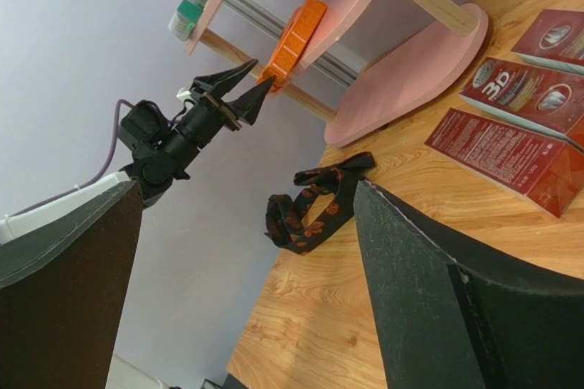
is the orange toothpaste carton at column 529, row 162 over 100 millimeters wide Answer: No.
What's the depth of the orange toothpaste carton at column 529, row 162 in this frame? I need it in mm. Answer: Around 398 millimeters.
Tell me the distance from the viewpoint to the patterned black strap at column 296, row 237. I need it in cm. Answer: Around 81.0 centimeters.
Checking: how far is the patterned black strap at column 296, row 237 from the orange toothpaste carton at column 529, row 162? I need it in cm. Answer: Around 46.7 centimeters.
